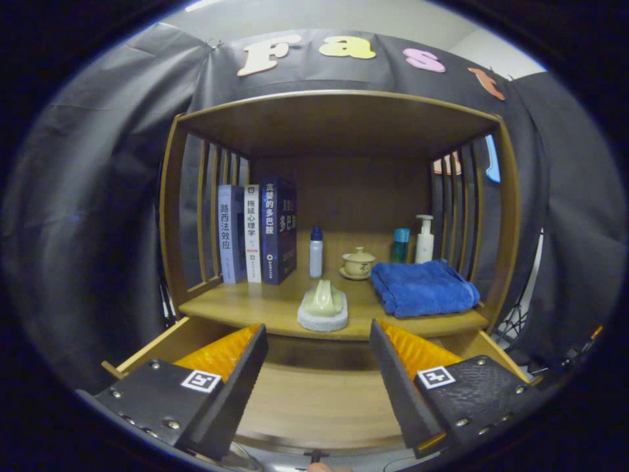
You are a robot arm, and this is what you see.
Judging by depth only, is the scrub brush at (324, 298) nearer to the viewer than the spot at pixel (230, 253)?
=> Yes
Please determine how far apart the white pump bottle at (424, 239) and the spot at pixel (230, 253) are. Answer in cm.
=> 46.3 centimetres
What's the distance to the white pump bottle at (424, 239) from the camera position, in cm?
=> 48.6 centimetres
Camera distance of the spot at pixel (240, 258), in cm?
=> 47.8 centimetres
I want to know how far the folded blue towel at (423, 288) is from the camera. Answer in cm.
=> 30.5 centimetres
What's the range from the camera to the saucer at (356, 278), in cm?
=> 49.2 centimetres
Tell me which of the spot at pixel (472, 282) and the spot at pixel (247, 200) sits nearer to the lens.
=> The spot at pixel (472, 282)
